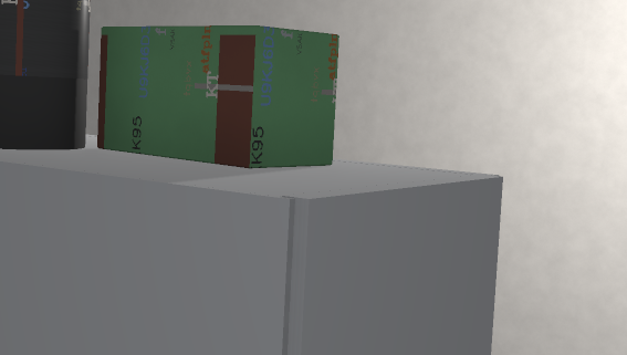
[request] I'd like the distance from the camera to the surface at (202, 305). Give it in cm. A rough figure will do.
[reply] 39 cm
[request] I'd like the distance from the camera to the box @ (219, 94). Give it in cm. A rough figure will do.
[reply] 50 cm
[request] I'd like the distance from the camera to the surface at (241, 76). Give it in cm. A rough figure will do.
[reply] 49 cm
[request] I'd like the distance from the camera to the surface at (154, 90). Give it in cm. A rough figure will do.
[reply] 53 cm
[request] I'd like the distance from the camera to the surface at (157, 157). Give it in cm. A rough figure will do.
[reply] 52 cm
